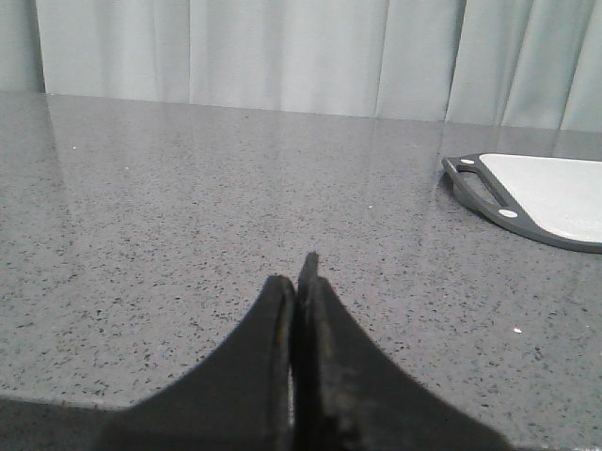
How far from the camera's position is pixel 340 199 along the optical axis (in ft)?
1.430

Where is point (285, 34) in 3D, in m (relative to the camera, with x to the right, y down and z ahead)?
(-0.027, -0.277, 0.752)

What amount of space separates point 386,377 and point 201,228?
304 mm

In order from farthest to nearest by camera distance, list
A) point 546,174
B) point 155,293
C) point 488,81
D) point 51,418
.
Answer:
point 488,81 > point 546,174 > point 155,293 > point 51,418

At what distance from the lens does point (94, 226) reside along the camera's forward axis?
1.168 feet

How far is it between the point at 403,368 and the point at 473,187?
0.302 metres

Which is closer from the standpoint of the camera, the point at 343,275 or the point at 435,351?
the point at 435,351

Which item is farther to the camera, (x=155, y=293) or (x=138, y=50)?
(x=138, y=50)

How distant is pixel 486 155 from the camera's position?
580 mm

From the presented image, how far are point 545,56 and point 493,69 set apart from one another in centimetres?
8.1

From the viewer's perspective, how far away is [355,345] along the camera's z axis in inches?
3.34

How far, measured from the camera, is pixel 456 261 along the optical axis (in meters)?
0.337

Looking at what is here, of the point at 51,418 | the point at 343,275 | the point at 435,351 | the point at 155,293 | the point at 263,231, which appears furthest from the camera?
the point at 263,231

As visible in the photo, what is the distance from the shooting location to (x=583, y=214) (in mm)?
418

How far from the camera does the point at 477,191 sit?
473 mm

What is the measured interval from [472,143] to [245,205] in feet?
1.308

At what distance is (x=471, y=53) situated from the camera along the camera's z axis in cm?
73.6

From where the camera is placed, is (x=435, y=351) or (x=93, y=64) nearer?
(x=435, y=351)

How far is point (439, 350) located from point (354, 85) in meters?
0.598

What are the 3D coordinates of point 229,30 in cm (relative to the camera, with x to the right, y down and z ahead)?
(-11.8, -28.3, 75.3)

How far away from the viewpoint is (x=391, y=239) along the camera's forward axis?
0.365 meters

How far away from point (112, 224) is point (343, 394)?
13.05 inches

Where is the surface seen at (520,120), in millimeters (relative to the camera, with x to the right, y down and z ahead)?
(368, -141, 781)
